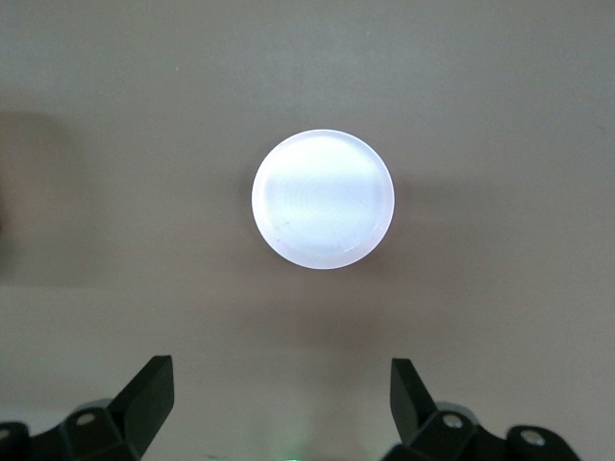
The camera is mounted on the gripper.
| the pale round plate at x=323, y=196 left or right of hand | right |
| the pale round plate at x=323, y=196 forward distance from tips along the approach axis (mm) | 337 |
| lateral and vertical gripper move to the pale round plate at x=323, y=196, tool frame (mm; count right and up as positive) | (32, 68) |
